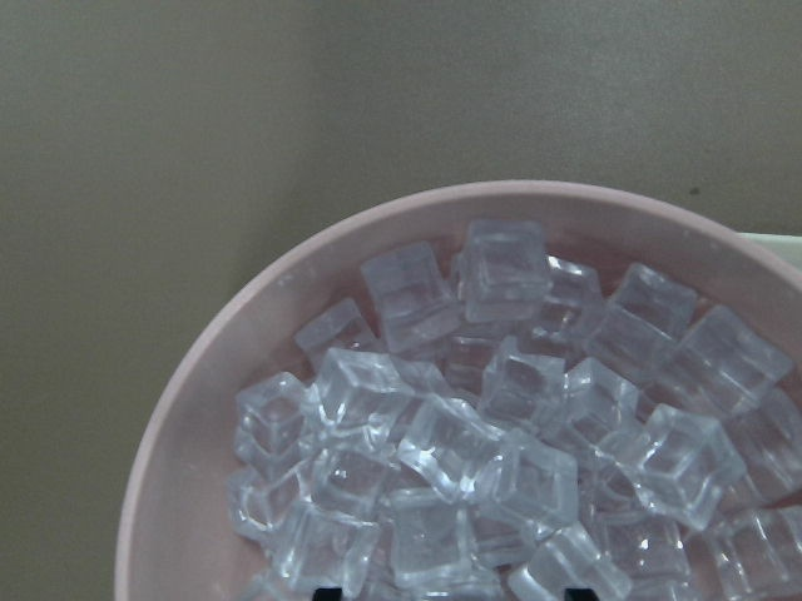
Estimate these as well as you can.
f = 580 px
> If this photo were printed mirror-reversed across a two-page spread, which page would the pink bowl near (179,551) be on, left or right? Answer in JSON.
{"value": "right"}
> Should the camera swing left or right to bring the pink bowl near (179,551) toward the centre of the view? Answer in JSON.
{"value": "left"}
